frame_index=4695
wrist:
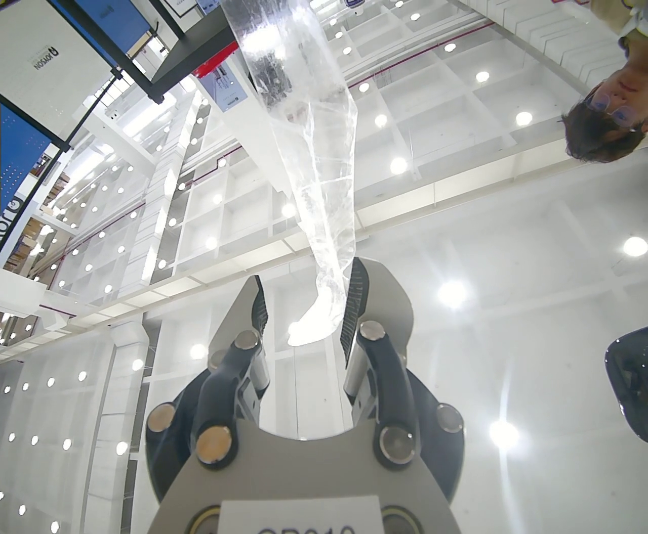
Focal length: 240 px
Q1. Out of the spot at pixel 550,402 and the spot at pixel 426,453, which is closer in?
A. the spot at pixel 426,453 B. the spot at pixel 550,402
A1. A

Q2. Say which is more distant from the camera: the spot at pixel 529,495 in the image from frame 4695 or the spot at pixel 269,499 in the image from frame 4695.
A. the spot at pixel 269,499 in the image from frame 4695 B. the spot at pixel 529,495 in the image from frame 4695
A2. B

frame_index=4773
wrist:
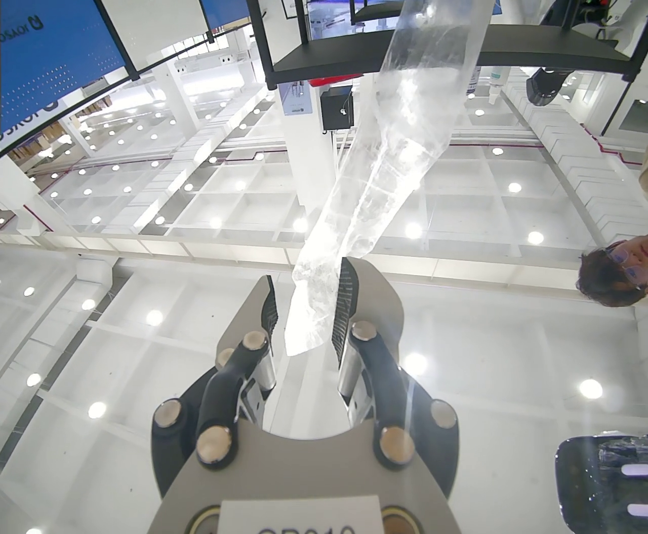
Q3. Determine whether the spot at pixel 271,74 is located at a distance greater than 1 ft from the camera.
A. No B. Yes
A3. B

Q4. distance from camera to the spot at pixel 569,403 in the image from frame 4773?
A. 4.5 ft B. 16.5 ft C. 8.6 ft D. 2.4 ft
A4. C

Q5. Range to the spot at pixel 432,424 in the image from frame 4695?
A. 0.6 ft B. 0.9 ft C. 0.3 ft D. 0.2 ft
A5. D

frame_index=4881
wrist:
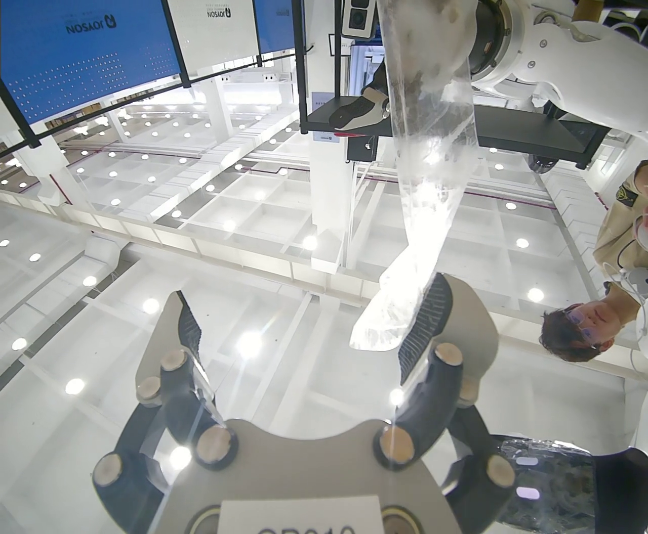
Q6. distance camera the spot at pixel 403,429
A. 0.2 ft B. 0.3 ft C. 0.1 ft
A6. A

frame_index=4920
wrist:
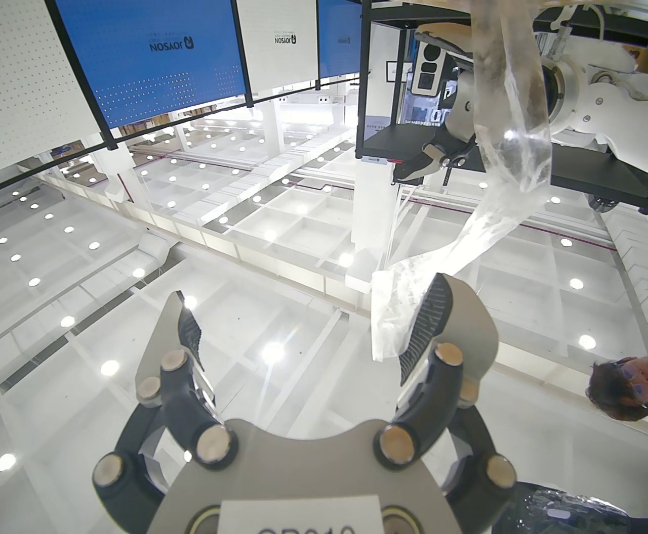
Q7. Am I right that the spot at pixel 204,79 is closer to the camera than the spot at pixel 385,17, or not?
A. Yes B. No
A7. B

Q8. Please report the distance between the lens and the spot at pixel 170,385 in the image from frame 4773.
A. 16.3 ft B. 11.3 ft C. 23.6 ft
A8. B

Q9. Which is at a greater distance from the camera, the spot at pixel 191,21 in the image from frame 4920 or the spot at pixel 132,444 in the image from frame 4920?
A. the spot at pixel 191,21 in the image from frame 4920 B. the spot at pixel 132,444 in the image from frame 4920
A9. A

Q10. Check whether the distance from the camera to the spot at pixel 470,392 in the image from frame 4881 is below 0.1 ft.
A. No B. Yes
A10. A

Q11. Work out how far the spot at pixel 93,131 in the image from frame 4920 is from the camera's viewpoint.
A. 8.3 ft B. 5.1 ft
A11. B

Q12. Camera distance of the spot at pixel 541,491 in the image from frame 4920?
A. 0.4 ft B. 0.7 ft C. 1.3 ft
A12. C

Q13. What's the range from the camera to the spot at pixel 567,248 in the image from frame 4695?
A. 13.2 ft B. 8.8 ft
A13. B

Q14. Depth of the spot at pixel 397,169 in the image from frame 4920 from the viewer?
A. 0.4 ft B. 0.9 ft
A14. B

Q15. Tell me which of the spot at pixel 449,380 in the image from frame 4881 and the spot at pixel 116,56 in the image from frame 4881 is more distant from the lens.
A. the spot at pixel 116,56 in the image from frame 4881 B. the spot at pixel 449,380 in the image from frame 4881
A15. A

